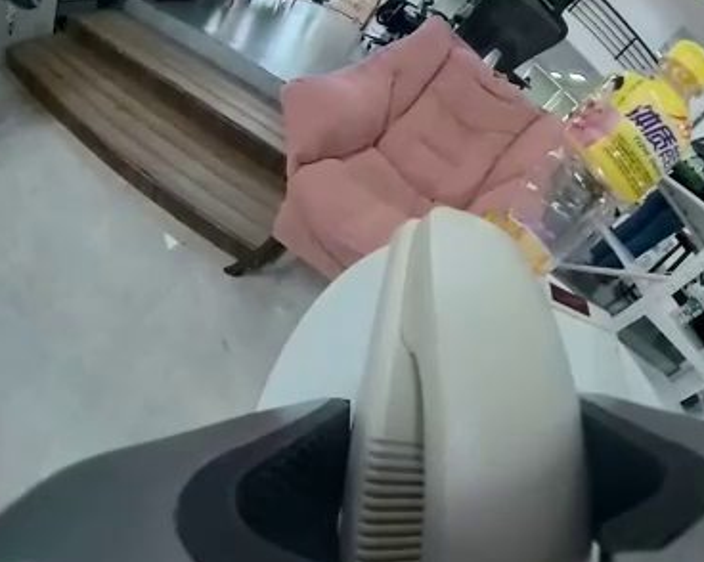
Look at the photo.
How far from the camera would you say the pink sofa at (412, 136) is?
The pink sofa at (412, 136) sits about 82.0 cm away.

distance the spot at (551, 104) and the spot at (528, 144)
Approximately 581.8 cm.

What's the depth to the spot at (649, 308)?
That's 60.9 cm.

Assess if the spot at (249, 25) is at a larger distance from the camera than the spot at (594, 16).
No.

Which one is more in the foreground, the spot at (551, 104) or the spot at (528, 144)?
Going with the spot at (528, 144).

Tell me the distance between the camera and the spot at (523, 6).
The spot at (523, 6) sits about 82.8 cm away.

